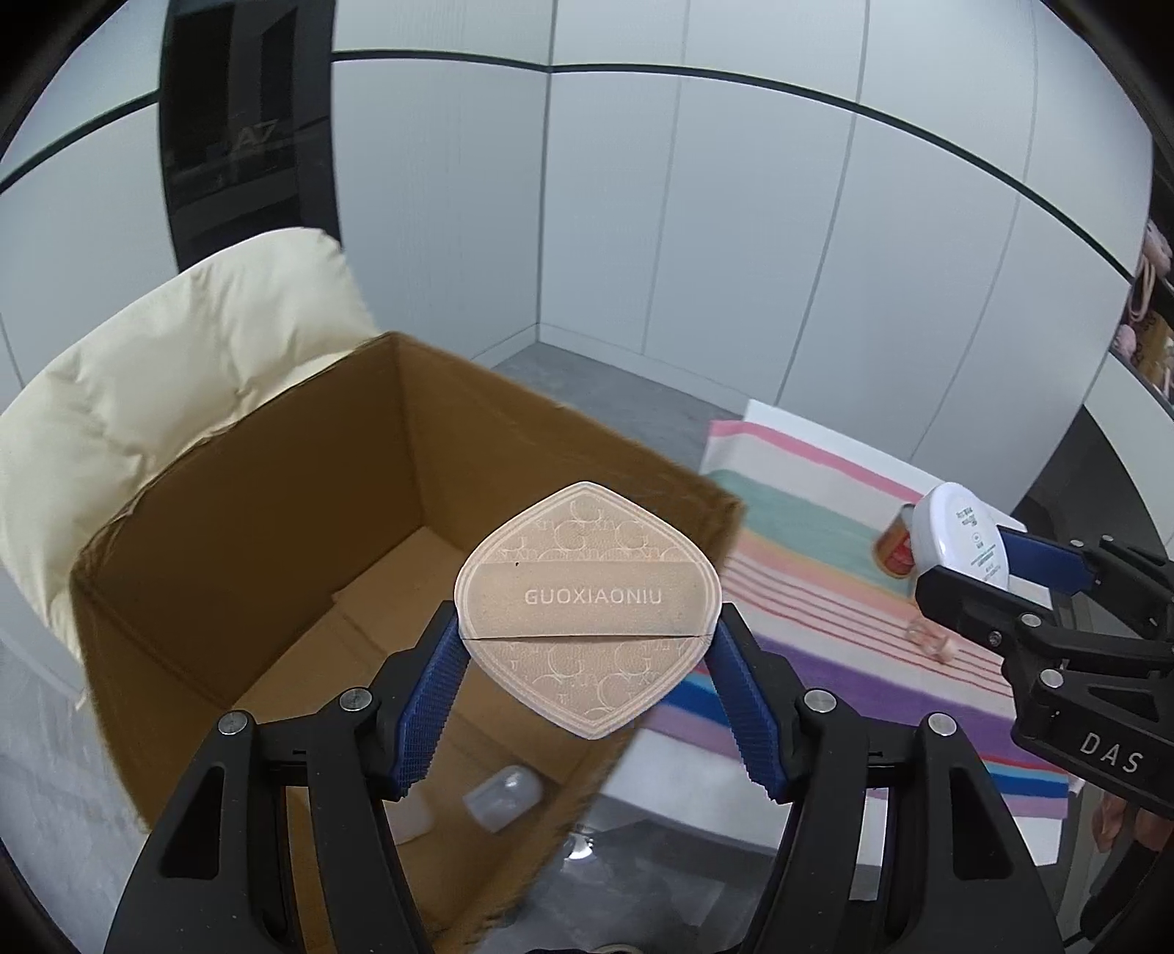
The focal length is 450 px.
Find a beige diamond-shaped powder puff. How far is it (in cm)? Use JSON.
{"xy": [588, 610], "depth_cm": 11.2}
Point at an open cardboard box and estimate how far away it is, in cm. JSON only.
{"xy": [257, 514], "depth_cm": 25.6}
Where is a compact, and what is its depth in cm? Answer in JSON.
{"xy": [960, 533], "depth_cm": 12.1}
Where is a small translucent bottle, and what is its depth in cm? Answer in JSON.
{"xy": [506, 796], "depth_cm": 26.7}
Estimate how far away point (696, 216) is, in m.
1.06
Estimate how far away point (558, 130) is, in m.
1.06
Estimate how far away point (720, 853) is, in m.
0.36
